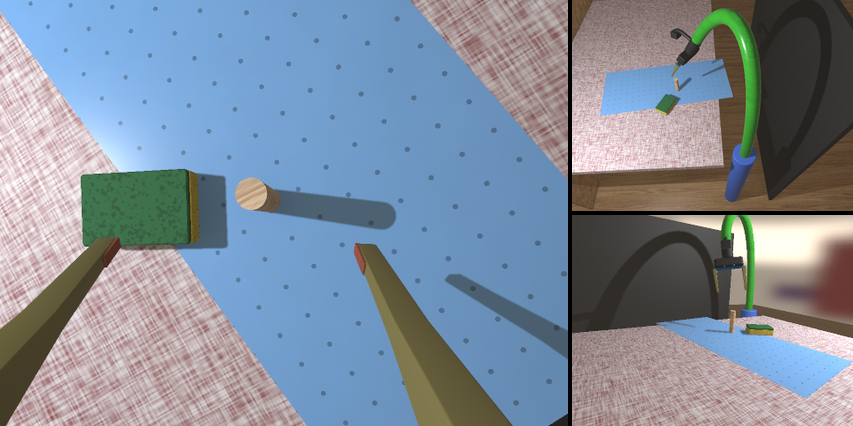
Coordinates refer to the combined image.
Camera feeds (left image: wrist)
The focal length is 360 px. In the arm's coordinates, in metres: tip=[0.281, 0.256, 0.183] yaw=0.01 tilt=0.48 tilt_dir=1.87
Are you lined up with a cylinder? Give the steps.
Cylinder: pixel (257, 195)
Spot straight below the gripper: (277, 231)
Gap right in the picture ~ -0.004 m
Gap up in the picture ~ 0.023 m
Picture right, in the arm's axes = (cos(yaw), sin(yaw)) = (cos(0.01), sin(0.01)) = (1.000, 0.010)
Picture up, in the arm's axes = (-sin(yaw), cos(yaw)) = (-0.010, 1.000)
Move = gap right * picture right + gap up * picture up = -0.004 * (1.000, 0.010) + 0.023 * (-0.010, 1.000) = (-0.004, 0.023) m
Goal = tip + move = (0.281, 0.256) + (-0.004, 0.023) = (0.277, 0.279) m
Length of the move = sqrt((-0.004)**2 + 0.023**2) = 0.023 m
Lined up (within 0.02 m)? 0.023 >= 0.02, so no
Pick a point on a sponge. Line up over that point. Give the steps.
Sponge: pixel (141, 207)
Spot straight below the gripper: (277, 231)
Gap right in the picture ~ -0.100 m
Gap up in the picture ~ 0.016 m
Picture right, in the arm's axes = (cos(yaw), sin(yaw)) = (cos(0.01), sin(0.01)) = (1.000, 0.010)
Picture up, in the arm's axes = (-sin(yaw), cos(yaw)) = (-0.010, 1.000)
Move = gap right * picture right + gap up * picture up = -0.100 * (1.000, 0.010) + 0.016 * (-0.010, 1.000) = (-0.100, 0.015) m
Goal = tip + move = (0.281, 0.256) + (-0.100, 0.015) = (0.181, 0.271) m
Length of the move = sqrt((-0.100)**2 + 0.015**2) = 0.101 m
Already lined up (within 0.02 m)? 0.101 >= 0.02, so no
